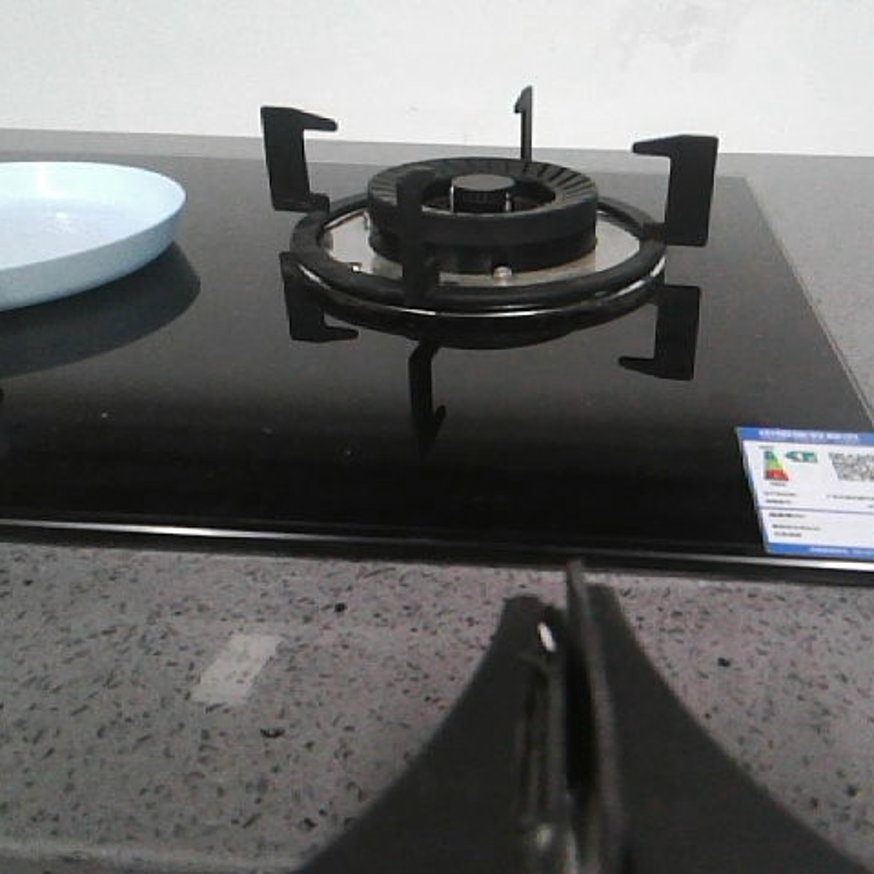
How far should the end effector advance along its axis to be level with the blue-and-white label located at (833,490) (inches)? Something like 5.4 inches.
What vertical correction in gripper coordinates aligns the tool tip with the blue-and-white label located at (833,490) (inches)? It's 1.6 inches down.
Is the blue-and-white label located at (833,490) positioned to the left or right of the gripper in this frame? Right, as far as I can tell.
